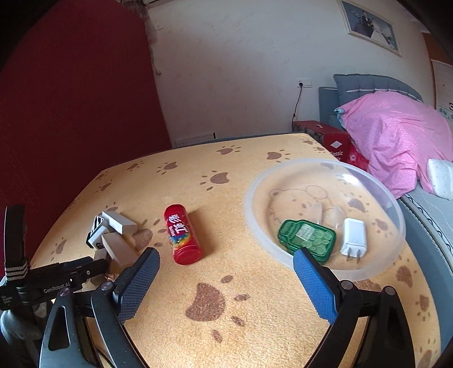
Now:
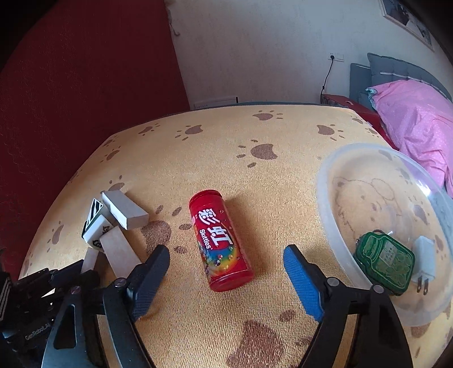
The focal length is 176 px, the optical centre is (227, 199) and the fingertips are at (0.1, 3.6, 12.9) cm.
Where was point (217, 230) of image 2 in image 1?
[179, 225]
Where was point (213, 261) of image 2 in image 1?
[175, 242]
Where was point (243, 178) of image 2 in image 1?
[202, 198]
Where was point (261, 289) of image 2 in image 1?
[209, 263]
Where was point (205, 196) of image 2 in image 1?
[173, 208]
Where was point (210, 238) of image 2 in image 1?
[174, 230]
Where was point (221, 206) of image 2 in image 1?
[183, 213]
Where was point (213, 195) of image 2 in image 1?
[178, 207]
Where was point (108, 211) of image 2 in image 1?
[107, 223]
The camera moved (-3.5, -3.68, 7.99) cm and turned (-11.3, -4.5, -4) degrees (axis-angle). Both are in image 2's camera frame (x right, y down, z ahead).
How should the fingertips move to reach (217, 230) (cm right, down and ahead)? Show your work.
In image 1: (179, 225)
Lens distortion: small
With the camera's turn undone = (179, 225) rotated by (11.3, 4.5, 4) degrees = (193, 187)
Disparity in y = 187 - 230 = -43 px
Pixels from centre = 187 - 199 = -12 px
Depth = (focal length × move down - pixels from centre × move ahead) / disparity = (176 × (-3.68) - (-12) × 7.99) / (-43) = (-647.68 - (-95.88)) / (-43) = -551.8 / (-43) = 12.8 cm
Right of the camera = (x - centre x) × depth / focal length = (217 - 227) × 12.8 / 176 = -0.7 cm
Down from the camera = (y - centre y) × depth / focal length = (230 - 199) × 12.8 / 176 = 2.3 cm
From the fingertips = (right, down, depth) - fingertips = (-0.7, 2.3, 12.8) - (0.1, 3.6, 12.9) = (-0.8, -1.3, -0.1) cm
Between the fingers? maybe
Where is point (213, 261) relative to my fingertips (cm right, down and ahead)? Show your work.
In image 1: (175, 242)
Lens distortion: small
With the camera's turn undone = (175, 242) rotated by (11.3, 4.5, 4) degrees = (189, 203)
Disparity in y = 203 - 261 = -58 px
Pixels from centre = 203 - 199 = 4 px
Depth = (focal length × move down - pixels from centre × move ahead) / disparity = (176 × (-3.68) - 4 × 7.99) / (-58) = (-647.68 - 31.96) / (-58) = -679.64 / (-58) = 11.7 cm
Right of the camera ≈ -1.0 cm
Down from the camera ≈ 4.3 cm
From the fingertips = (right, down, depth) - fingertips = (-1.0, 4.3, 11.7) - (0.1, 3.6, 12.9) = (-1.1, 0.7, -1.2) cm
Between the fingers? yes
